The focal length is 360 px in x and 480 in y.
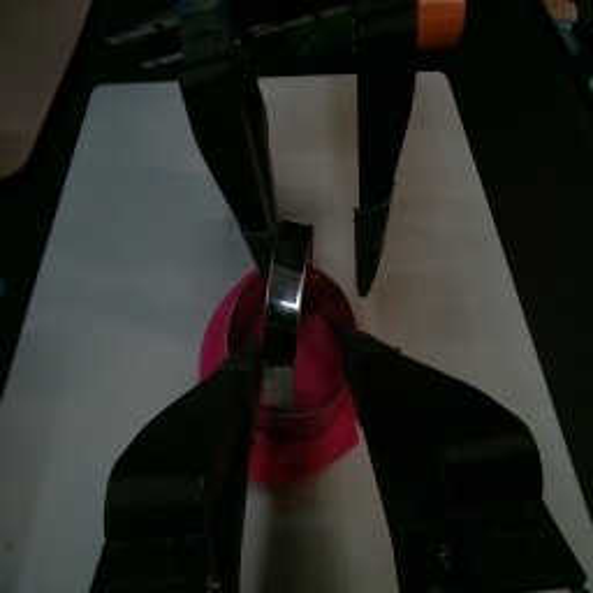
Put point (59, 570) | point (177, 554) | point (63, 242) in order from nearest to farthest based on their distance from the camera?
point (177, 554) → point (59, 570) → point (63, 242)

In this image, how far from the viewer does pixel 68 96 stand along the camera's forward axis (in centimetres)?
28.1

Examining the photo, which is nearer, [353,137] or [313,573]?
[313,573]

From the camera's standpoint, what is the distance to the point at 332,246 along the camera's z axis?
226 millimetres

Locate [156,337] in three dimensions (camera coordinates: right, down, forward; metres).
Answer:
(-0.079, 0.015, 0.199)

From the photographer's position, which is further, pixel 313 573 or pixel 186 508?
pixel 313 573

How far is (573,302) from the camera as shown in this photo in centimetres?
21.5

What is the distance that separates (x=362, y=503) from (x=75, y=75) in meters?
0.322

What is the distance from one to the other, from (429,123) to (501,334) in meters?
0.134

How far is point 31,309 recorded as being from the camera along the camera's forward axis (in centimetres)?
20.4

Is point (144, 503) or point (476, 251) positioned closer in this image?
point (144, 503)

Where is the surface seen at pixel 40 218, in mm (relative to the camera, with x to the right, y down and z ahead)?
(-169, -40, 234)

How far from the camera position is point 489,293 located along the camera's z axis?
212 millimetres

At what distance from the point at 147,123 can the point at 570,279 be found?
29.9 centimetres

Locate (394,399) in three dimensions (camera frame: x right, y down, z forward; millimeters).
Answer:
(26, 20, 97)

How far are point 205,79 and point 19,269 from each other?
0.550 ft

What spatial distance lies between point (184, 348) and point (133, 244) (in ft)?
0.217

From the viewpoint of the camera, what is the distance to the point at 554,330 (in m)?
0.207

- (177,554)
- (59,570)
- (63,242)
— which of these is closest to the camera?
(177,554)

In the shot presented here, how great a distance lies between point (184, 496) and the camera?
0.228 ft

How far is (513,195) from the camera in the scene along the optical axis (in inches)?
9.67

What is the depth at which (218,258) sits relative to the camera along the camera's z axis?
221 millimetres

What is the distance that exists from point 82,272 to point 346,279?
15.8 cm
